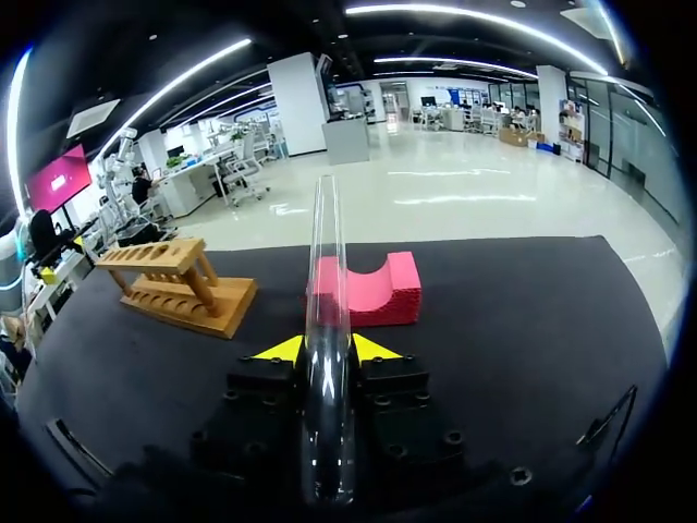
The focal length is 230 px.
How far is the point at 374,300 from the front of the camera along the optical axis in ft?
0.530

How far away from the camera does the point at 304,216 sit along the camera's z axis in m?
2.223

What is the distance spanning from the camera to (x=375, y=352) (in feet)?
0.293

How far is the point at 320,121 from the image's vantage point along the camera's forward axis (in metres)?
4.249

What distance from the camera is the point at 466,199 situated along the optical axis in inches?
78.91

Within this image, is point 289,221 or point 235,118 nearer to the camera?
point 289,221

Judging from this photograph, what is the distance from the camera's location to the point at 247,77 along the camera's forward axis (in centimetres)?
394.6

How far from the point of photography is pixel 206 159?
3.058 m

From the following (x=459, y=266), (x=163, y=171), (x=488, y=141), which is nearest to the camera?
(x=459, y=266)

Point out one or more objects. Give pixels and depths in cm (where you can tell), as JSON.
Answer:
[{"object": "pink block", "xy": [376, 288], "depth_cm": 16.7}, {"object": "tube", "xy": [325, 328]}]

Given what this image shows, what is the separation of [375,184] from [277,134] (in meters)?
3.434

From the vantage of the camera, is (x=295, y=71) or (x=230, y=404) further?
(x=295, y=71)

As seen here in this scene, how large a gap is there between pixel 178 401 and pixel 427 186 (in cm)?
267.7

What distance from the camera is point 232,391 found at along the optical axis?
0.219ft

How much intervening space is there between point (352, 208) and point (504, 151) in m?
3.774

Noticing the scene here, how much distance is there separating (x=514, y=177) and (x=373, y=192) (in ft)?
7.166

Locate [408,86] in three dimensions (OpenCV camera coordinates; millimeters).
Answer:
(2016, -4544, 4799)

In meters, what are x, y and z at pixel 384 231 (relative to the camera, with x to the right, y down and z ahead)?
(0.395, -0.175, 1.777)
